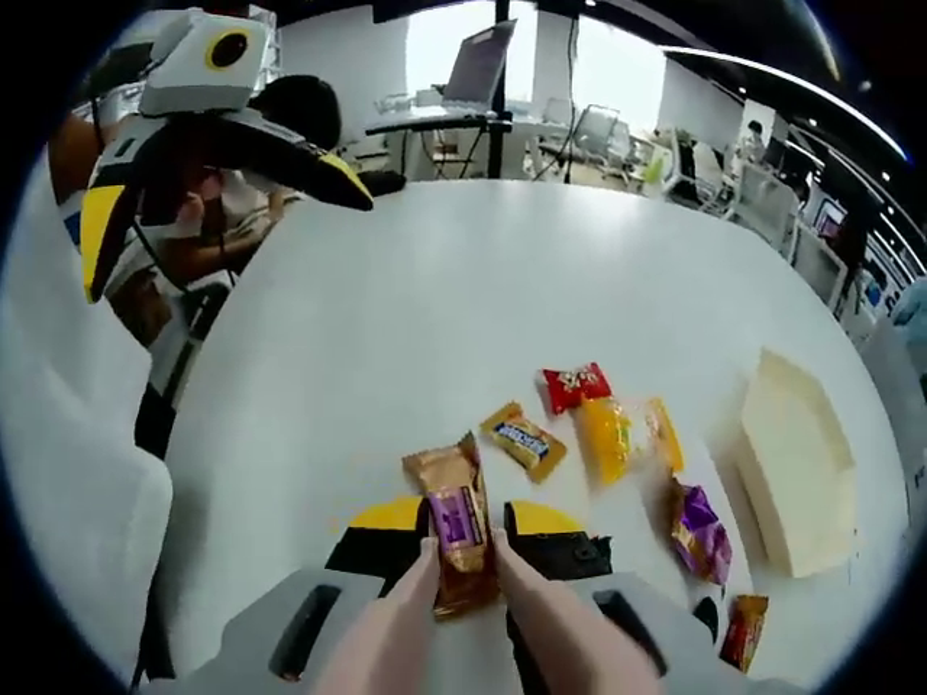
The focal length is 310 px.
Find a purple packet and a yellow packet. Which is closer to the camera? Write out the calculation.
Purple packet: pixel (700, 536), depth ≈ 10.2 cm
Yellow packet: pixel (513, 433), depth ≈ 15.5 cm
Depths: 10.2 < 15.5
Closer: purple packet
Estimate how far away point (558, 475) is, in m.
0.148
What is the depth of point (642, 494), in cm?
13.8
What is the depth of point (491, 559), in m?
0.106
